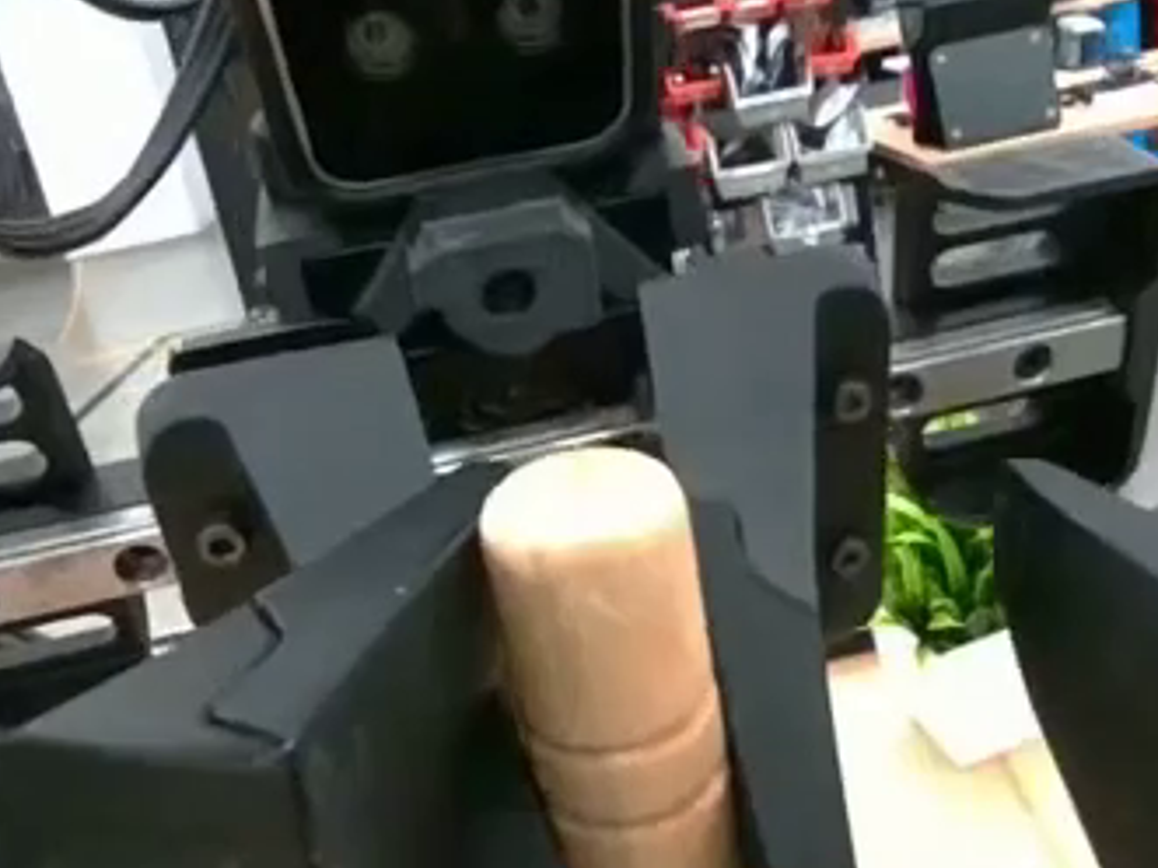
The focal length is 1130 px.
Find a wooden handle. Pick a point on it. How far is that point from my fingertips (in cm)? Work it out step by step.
Where the fingertips would meet: at (743, 503), depth ~ 10.9 cm
Wooden handle: at (585, 519), depth ~ 8.5 cm
Ahead = object depth - fingertip depth = 8.5 - 10.9 = -2.4 cm
Right of the fingertips ~ -1.4 cm
Down from the fingertips ~ -0.3 cm
Distance = sqrt(ahead**2 + right**2 + down**2) = sqrt((-2.4)**2 + (-1.4)**2 + (-0.3)**2) = 2.8 cm
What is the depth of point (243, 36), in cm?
12.8
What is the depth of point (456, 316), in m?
0.15
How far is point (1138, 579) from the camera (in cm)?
8.0
